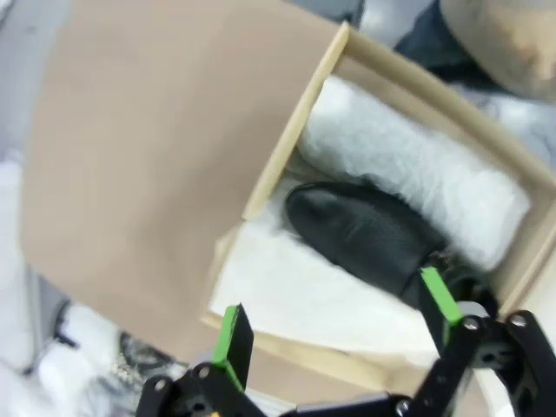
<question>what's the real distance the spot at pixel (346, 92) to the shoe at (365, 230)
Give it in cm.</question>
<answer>13.1 cm</answer>
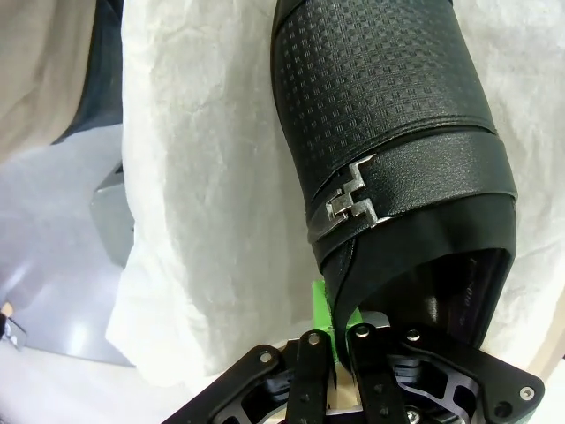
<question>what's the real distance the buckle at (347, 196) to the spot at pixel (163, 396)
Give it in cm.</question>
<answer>215.4 cm</answer>
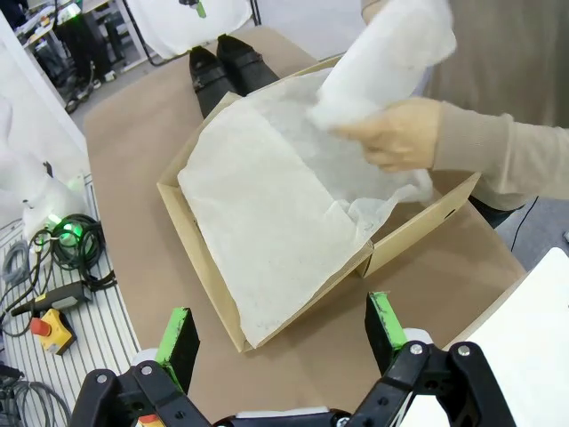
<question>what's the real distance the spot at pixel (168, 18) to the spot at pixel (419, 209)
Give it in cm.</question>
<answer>247.4 cm</answer>
